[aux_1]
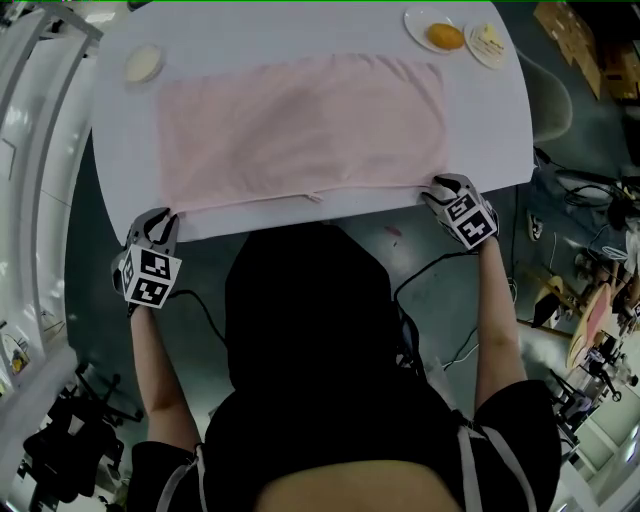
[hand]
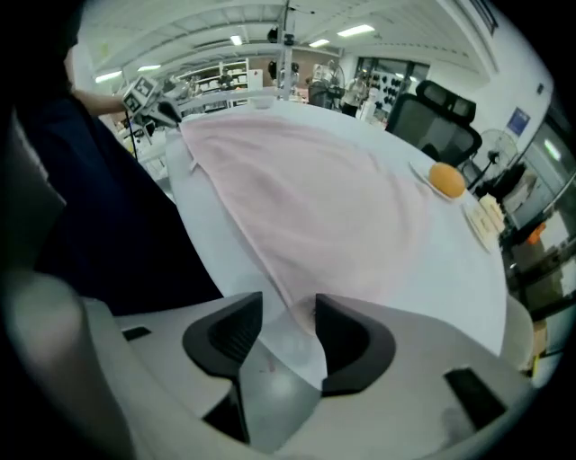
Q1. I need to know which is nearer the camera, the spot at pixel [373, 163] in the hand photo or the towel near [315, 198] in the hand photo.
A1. The towel near [315, 198] in the hand photo is nearer.

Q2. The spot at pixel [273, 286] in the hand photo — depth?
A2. That's 11.6 centimetres.

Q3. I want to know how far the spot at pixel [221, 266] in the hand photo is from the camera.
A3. Close to 12.5 centimetres.

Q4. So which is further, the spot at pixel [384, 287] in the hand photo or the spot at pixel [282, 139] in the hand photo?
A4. Farther: the spot at pixel [282, 139] in the hand photo

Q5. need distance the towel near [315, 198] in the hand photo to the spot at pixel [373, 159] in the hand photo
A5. Best guess: 20.0 centimetres.

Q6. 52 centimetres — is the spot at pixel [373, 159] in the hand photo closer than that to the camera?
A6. yes

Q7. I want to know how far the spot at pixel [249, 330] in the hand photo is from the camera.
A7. The camera is 8.4 centimetres from the spot at pixel [249, 330] in the hand photo.

